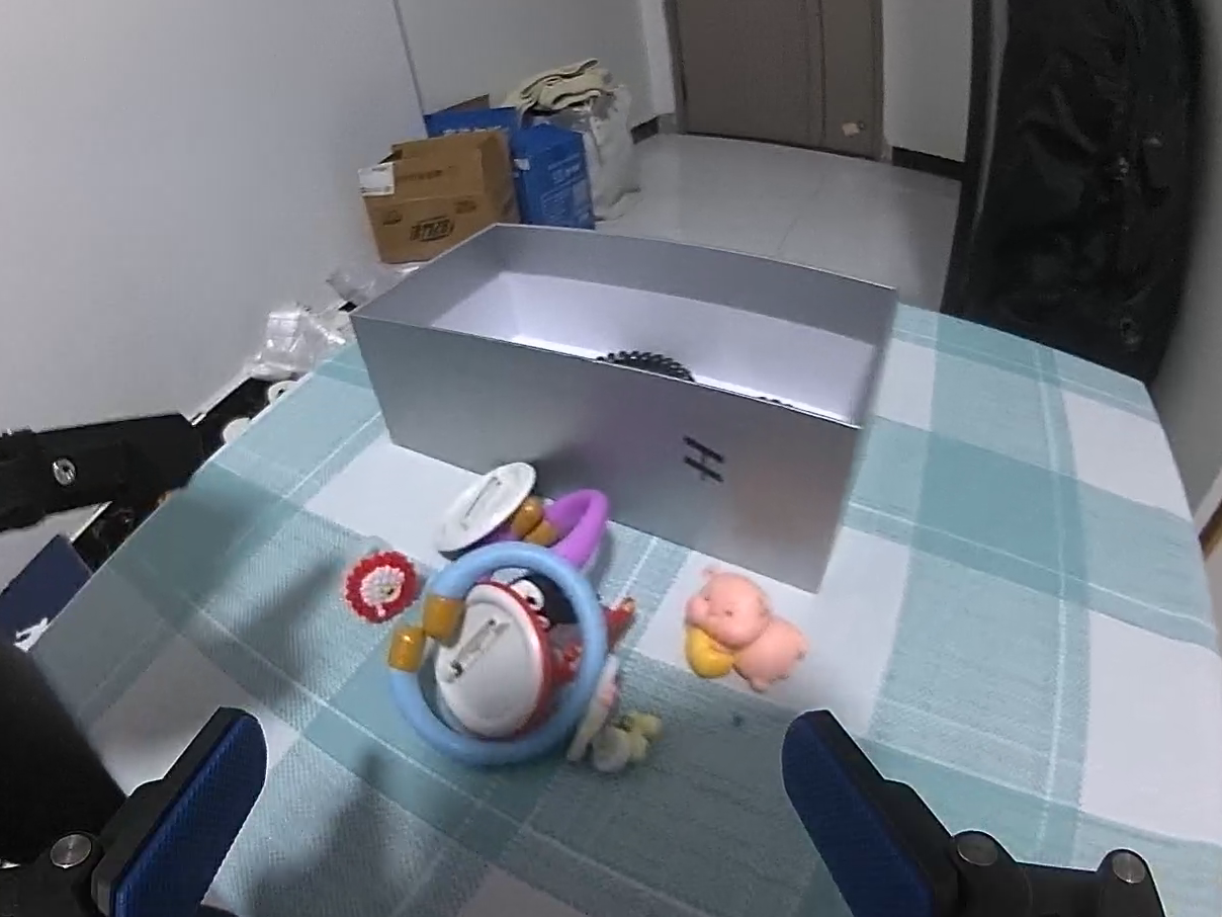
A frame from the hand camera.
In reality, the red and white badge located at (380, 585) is 2.4 cm wide.
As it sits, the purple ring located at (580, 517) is 3.1 cm tall.
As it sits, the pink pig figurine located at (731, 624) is 2.1 cm tall.
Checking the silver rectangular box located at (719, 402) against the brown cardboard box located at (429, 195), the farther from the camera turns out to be the brown cardboard box.
